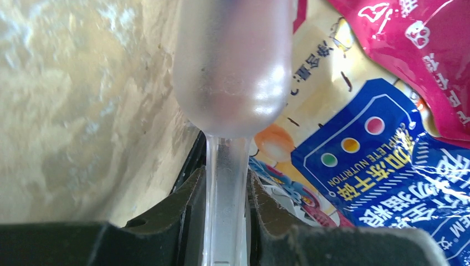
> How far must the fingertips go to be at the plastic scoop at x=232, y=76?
About 72 millimetres.
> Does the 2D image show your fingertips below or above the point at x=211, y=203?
Above.
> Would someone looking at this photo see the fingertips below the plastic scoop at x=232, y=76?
Yes.
